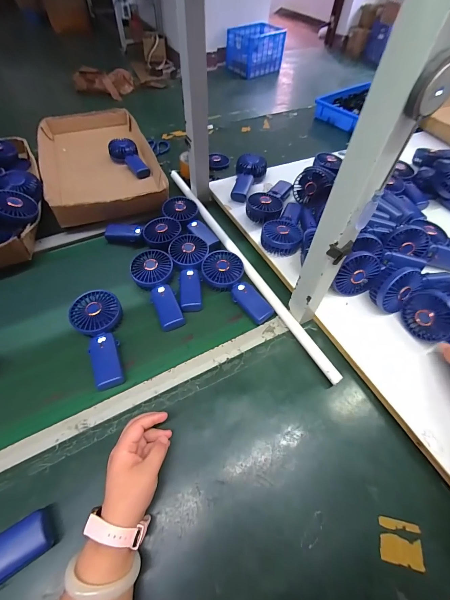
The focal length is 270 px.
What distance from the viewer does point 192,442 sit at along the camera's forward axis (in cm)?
39.2

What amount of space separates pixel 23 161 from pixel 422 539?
48.49 inches

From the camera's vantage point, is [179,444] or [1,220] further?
[1,220]

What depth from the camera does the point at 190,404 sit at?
16.88 inches

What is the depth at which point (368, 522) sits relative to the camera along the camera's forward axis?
1.158 feet

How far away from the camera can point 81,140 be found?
0.90 m

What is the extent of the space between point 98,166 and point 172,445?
32.02 inches

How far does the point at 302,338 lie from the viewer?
48.7cm

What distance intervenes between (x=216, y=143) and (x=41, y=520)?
1.03 metres

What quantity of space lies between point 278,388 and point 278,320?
13.5 centimetres

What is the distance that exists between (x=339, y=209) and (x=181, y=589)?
1.567 feet

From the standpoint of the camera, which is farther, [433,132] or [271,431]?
[433,132]

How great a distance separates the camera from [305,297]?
45.1 cm

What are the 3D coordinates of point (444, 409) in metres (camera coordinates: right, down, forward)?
(0.342, 0.171, 0.422)

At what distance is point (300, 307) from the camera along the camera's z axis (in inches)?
18.76

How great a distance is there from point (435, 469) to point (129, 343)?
1.667 ft

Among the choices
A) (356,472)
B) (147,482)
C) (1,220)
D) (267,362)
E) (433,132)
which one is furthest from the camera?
(433,132)

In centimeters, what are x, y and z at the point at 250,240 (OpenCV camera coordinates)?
(5.8, -13.7, 62.3)

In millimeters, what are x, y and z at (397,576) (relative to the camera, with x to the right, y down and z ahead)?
(208, 334, 327)

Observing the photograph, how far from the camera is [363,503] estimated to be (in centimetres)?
36.4

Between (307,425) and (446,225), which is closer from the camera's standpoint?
(307,425)

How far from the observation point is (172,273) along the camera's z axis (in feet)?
1.83

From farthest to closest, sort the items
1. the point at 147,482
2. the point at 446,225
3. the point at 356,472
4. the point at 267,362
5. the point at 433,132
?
the point at 433,132 → the point at 446,225 → the point at 267,362 → the point at 356,472 → the point at 147,482
